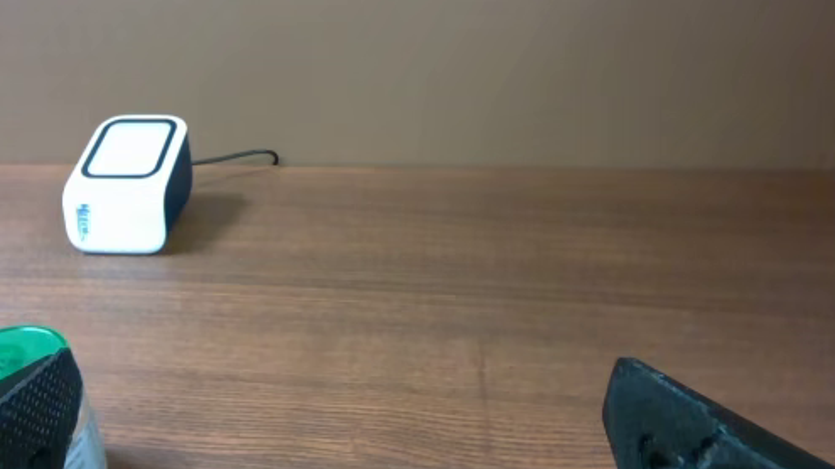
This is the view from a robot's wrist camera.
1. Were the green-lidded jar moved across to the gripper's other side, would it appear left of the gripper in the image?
No.
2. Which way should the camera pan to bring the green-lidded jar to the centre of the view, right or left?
Left.
